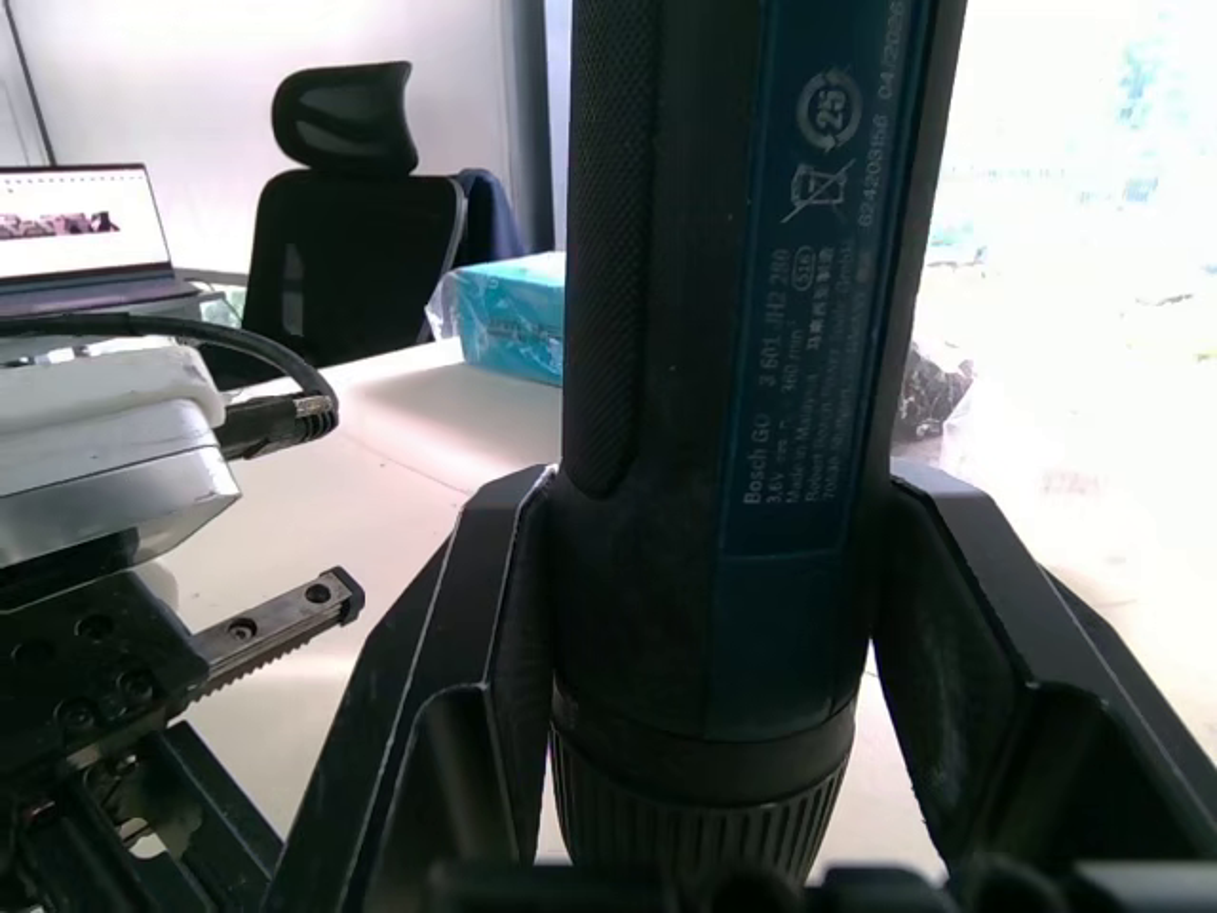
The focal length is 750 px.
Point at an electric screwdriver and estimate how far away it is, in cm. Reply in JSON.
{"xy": [750, 198], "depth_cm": 6.1}
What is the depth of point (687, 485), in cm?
6.8
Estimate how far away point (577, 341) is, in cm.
7.2
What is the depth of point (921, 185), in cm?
6.3
